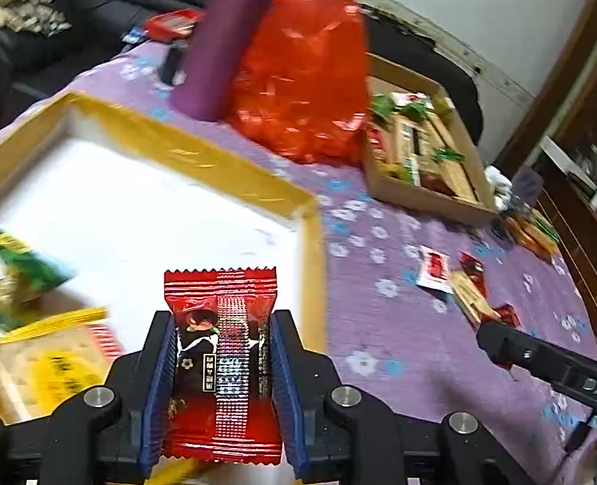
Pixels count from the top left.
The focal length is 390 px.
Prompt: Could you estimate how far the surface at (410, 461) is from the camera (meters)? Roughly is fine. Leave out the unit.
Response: 0.07

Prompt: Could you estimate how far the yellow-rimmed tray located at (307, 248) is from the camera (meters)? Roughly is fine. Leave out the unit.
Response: 0.30

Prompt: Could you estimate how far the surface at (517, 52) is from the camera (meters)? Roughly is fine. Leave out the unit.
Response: 1.62

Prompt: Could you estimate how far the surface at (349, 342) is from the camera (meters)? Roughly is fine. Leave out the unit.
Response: 0.29

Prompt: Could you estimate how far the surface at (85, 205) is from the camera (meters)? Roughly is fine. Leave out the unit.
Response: 0.25

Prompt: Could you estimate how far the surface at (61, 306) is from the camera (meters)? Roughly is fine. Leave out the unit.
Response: 0.19

